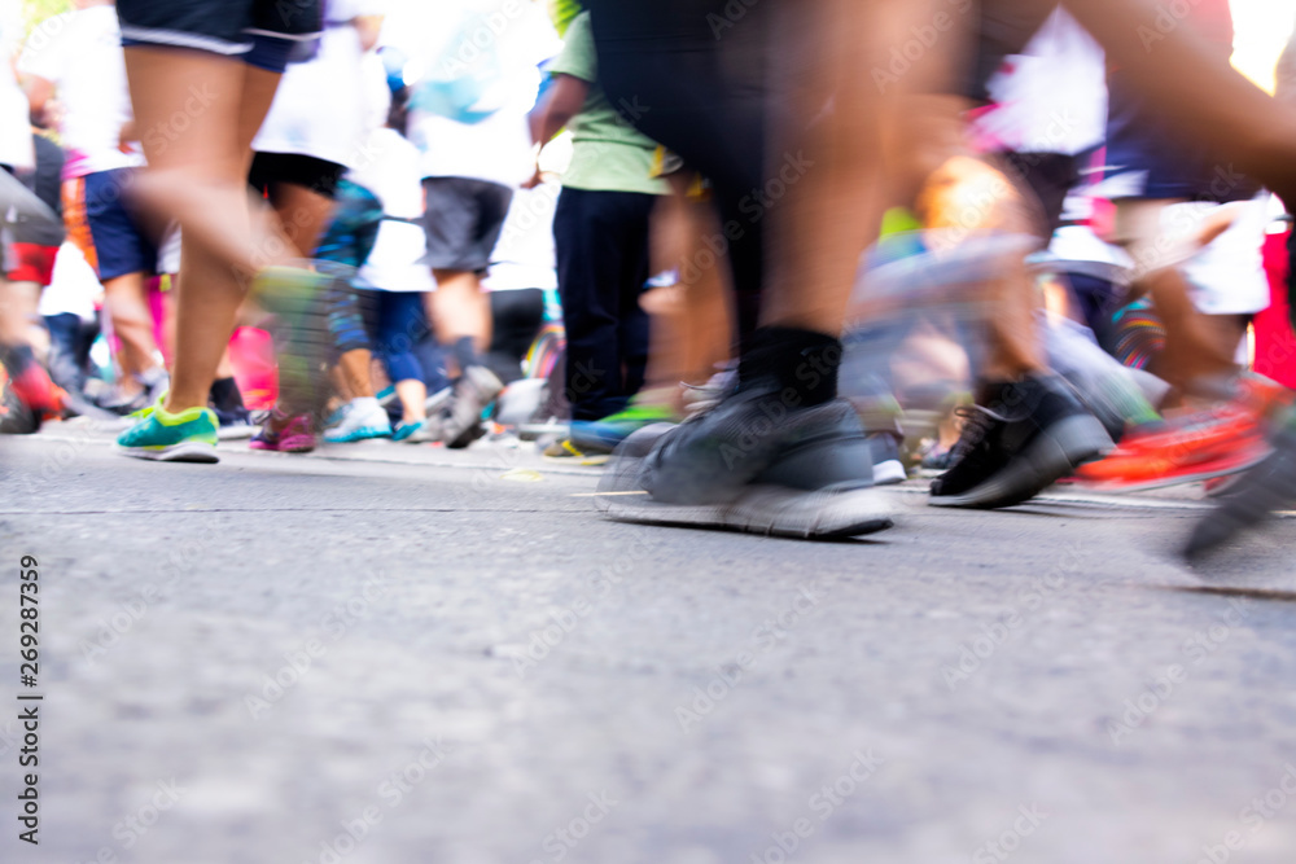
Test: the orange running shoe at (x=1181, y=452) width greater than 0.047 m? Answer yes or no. Yes
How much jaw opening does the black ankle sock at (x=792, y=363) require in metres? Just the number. 0.08
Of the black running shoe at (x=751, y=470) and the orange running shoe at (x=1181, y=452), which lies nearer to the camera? black running shoe
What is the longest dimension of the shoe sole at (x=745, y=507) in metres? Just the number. 0.33
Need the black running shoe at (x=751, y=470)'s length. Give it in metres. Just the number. 0.30
